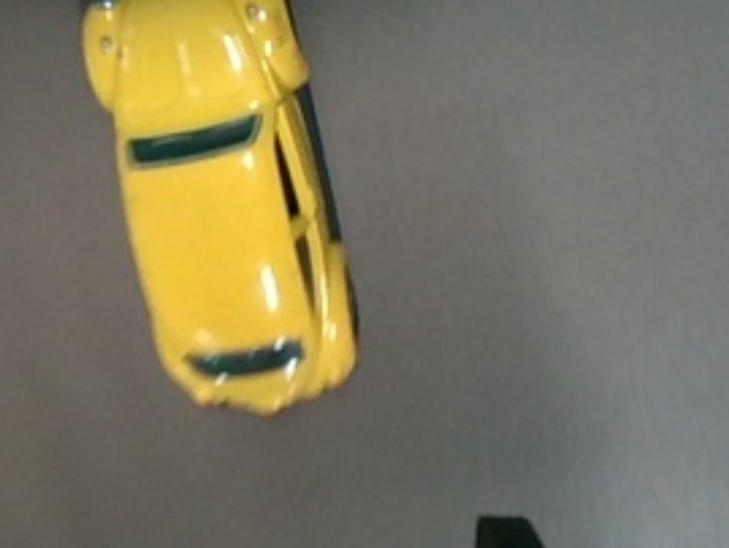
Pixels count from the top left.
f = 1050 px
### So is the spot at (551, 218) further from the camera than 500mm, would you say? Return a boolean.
false

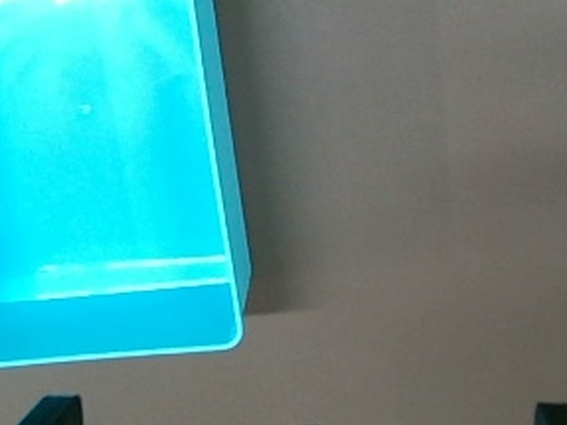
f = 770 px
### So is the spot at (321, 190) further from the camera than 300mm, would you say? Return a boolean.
true

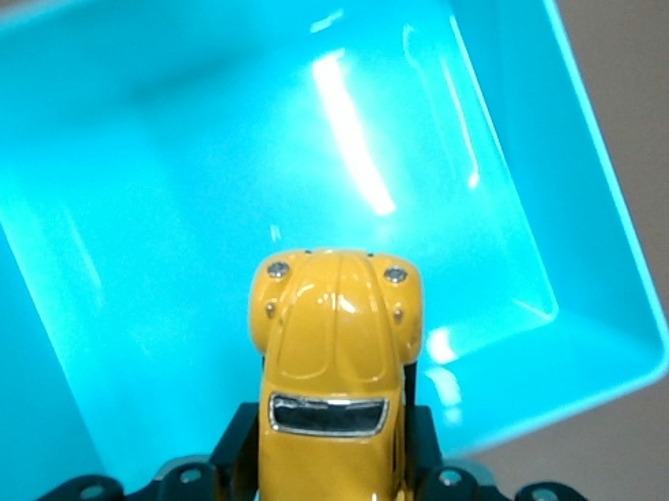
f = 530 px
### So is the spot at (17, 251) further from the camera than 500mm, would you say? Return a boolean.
false

